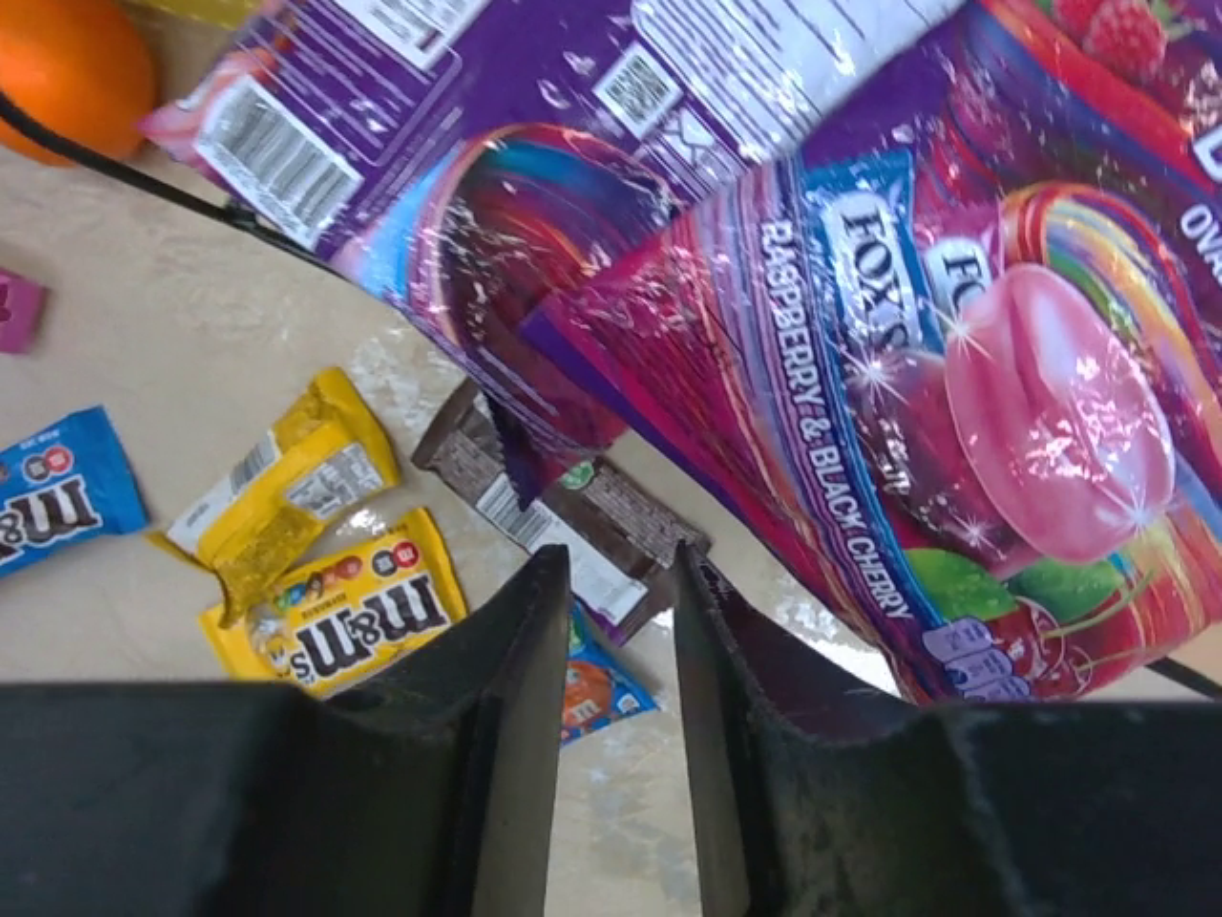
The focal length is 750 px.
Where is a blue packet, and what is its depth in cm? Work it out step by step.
Pixel: (65, 478)
Edge pixels: (35, 435), (72, 543)
Apparent size = √((72 − 35)² + (543 − 435)²) = 114 px
Real size ≈ 5.6 cm
Depth = focal length × real size ÷ apparent size = 750 × 5.6 ÷ 114 = 36.8 cm
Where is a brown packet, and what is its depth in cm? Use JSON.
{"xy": [621, 535], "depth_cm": 33.3}
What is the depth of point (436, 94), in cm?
13.4
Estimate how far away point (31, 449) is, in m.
0.359
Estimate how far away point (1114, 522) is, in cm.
12.0
